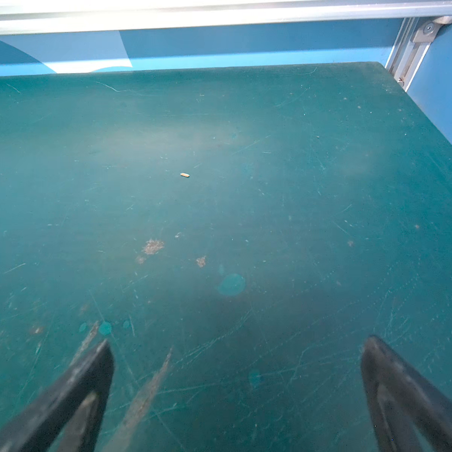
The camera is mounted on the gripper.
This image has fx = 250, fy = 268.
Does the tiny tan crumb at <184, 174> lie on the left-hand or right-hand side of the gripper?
From what I can see, left.
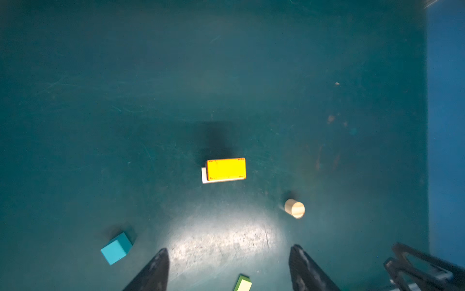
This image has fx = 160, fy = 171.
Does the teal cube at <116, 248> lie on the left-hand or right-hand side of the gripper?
From what I can see, left.
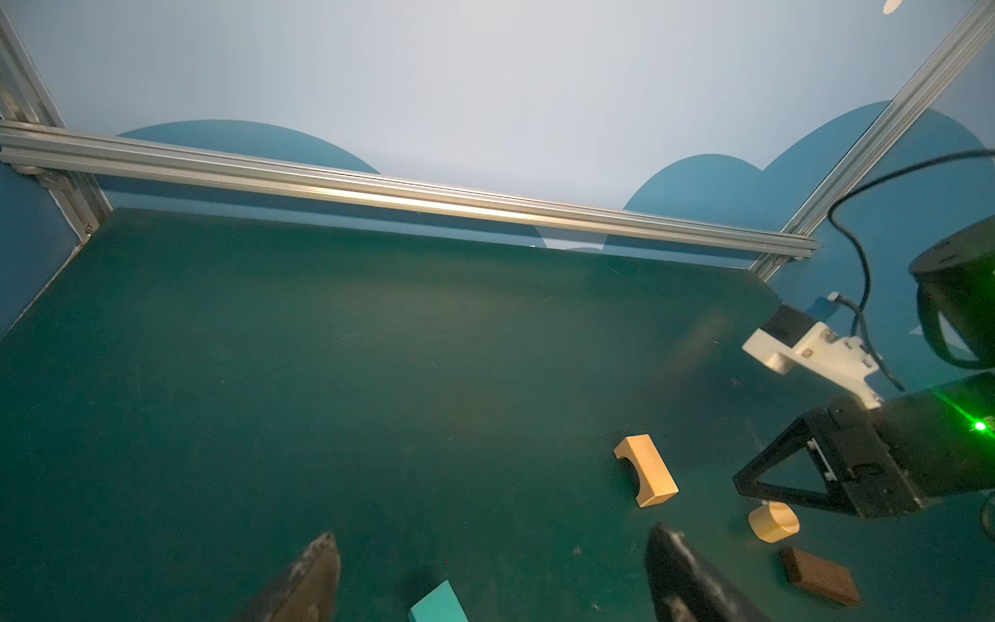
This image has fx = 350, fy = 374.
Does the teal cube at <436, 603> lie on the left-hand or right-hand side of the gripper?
From what I can see, left.
